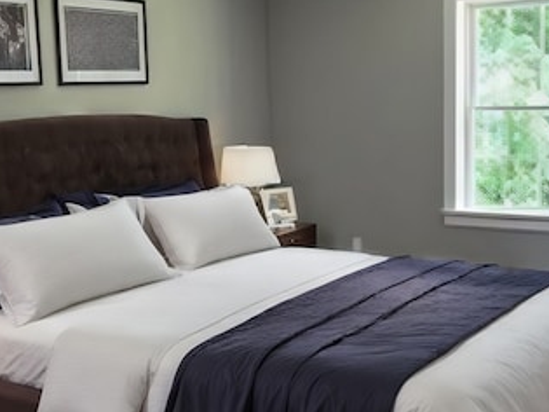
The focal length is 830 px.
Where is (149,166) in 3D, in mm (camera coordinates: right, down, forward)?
(-728, -227, 5036)

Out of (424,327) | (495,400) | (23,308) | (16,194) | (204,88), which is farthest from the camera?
(204,88)

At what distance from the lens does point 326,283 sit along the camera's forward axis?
387cm

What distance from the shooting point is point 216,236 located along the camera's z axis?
454 centimetres

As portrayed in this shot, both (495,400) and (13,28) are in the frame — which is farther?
(13,28)

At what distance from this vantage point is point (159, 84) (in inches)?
211

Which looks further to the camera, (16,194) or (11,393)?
(16,194)

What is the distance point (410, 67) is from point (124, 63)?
1.84 meters

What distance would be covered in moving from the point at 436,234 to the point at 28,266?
289 cm

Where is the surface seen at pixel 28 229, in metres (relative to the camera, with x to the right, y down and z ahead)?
(-1.08, 0.11, 3.84)

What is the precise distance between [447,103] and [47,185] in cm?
254

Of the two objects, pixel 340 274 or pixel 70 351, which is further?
pixel 340 274

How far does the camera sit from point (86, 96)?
4.90 metres

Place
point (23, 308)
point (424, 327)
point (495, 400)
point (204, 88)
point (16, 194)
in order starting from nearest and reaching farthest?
point (495, 400), point (424, 327), point (23, 308), point (16, 194), point (204, 88)

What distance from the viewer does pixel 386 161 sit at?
5763mm

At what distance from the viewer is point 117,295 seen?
12.7ft

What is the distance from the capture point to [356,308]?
340 centimetres

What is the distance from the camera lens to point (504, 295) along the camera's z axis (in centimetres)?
347

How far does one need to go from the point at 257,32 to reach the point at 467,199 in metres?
1.96

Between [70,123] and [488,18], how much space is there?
267 cm

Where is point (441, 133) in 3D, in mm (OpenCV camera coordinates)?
(1112, -482, 5463)

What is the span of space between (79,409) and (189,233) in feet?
4.91

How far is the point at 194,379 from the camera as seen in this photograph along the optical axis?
2902mm
